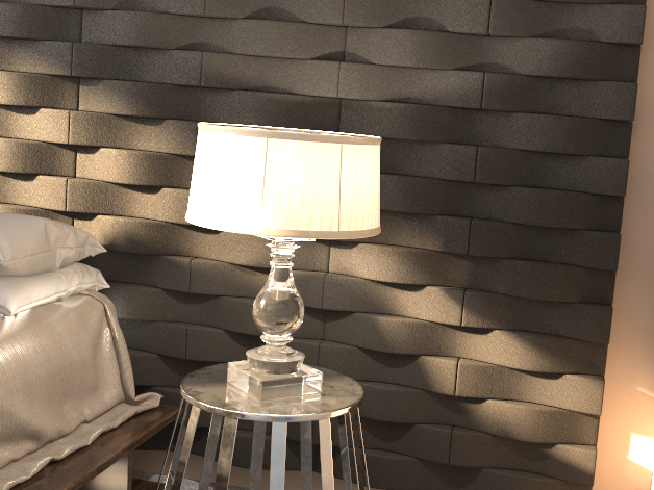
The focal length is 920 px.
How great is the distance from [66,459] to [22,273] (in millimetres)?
493

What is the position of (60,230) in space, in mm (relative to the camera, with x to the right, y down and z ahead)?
(-736, -41, 2609)

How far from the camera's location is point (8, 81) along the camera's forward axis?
277 centimetres

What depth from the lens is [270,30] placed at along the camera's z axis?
2.55m

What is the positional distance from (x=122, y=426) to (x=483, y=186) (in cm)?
118

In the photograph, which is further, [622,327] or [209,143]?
[622,327]

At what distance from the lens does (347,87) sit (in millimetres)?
2515

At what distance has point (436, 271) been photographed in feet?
8.32

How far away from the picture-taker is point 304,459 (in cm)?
257

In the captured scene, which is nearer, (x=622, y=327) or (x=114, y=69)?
(x=622, y=327)

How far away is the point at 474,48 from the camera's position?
2.45 m

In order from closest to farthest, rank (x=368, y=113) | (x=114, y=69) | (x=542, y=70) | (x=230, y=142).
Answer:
1. (x=230, y=142)
2. (x=542, y=70)
3. (x=368, y=113)
4. (x=114, y=69)

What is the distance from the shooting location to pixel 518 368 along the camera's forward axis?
2484 mm

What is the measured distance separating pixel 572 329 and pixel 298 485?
960 millimetres

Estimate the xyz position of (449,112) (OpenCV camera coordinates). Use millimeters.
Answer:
(334, -361, 2473)

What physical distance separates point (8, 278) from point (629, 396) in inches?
66.3

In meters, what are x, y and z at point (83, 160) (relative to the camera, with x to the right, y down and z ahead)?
(-0.72, -0.25, 2.79)

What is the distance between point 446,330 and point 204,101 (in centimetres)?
95

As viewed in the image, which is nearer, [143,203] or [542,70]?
[542,70]

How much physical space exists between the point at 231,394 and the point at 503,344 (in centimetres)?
78

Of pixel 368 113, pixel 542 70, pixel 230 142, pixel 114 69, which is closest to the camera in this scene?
pixel 230 142

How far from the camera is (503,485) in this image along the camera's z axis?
8.32 feet

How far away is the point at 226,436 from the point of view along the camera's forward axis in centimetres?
209
